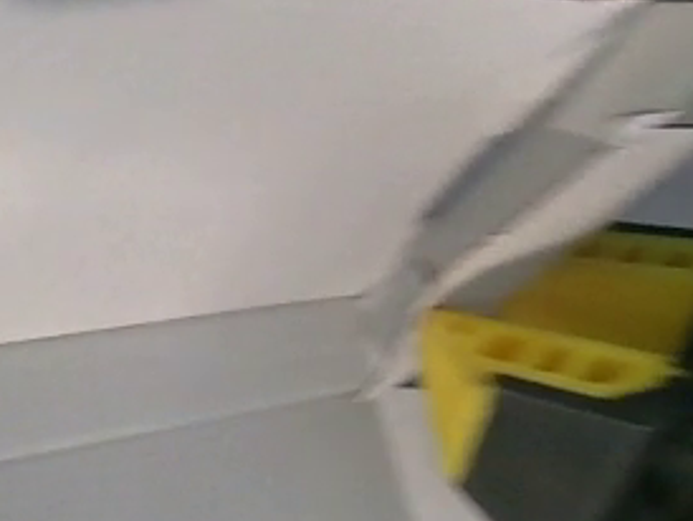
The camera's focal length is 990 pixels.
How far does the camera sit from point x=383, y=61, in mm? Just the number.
182
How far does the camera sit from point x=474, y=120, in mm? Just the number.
217
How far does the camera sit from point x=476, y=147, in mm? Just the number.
232
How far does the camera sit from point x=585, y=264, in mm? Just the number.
253
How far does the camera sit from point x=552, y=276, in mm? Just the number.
257
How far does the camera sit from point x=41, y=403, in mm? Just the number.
243
